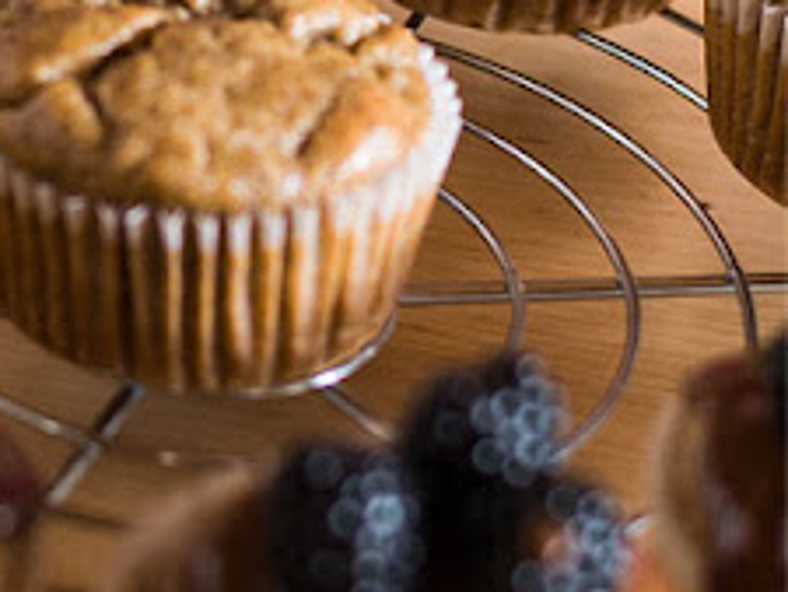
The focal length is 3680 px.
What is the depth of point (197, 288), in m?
0.542
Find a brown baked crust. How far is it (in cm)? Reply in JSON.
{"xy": [197, 78], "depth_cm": 55.0}
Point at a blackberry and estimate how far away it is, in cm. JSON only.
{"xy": [344, 534], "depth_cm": 43.7}
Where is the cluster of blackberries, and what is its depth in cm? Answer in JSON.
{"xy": [453, 516], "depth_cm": 45.1}
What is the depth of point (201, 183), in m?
0.537
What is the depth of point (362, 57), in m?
0.564
